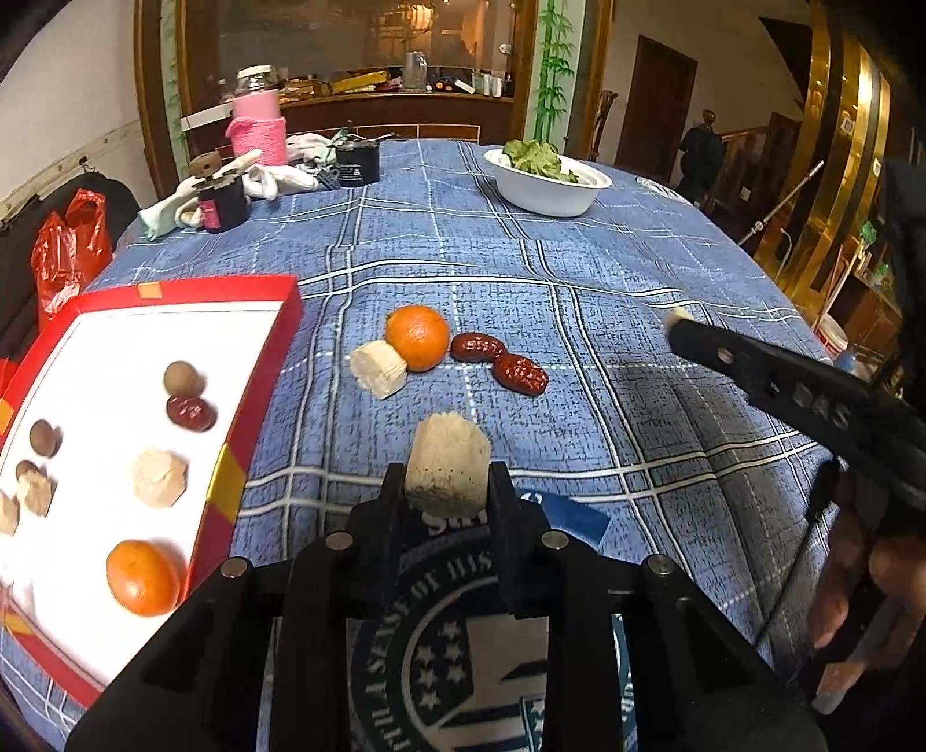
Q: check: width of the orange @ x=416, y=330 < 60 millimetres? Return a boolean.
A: true
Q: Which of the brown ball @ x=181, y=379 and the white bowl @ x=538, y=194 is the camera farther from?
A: the white bowl
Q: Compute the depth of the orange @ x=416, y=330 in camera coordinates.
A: 174 millimetres
